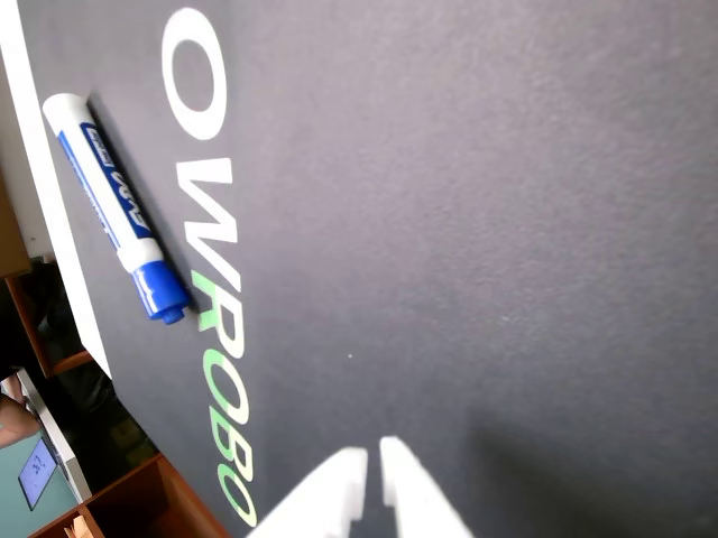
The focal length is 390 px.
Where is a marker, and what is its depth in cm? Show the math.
Location: (163, 296)
Edge pixels: (58, 94), (176, 321)
Apparent span = sqrt((176 - 58)^2 + (321 - 94)^2) = 256 px
Actual span ≈ 11.9 cm
Depth = focal length * actual span / apparent span = 390 * 11.9 / 256 = 18.1 cm
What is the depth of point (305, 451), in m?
0.156
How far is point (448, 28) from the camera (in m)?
0.071
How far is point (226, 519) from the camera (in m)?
0.259
